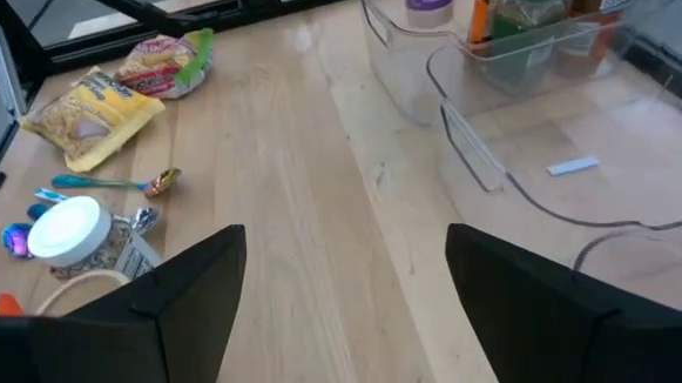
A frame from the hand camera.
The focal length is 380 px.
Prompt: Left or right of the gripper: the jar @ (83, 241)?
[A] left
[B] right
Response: A

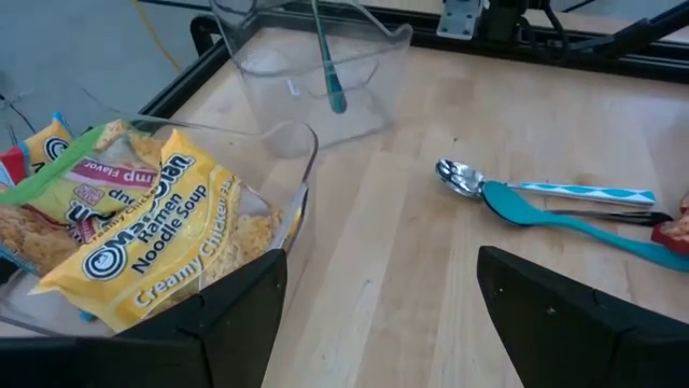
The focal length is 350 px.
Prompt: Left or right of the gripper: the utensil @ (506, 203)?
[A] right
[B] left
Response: A

